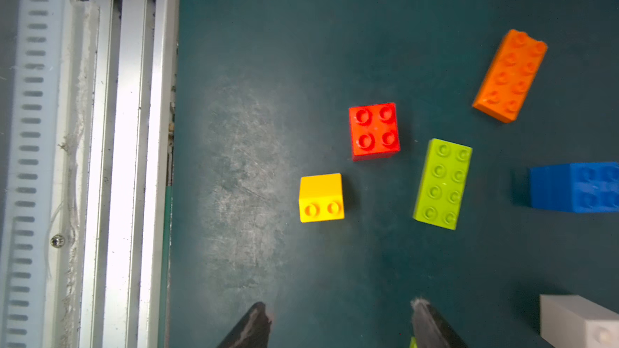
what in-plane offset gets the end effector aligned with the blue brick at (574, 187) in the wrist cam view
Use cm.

16 to the right, 1 up

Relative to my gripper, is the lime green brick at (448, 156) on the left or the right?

right

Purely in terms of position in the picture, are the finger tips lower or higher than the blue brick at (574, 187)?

lower

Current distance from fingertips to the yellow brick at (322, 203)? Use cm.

9

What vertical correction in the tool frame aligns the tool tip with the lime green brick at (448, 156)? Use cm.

2 up

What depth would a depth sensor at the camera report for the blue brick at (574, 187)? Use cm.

16

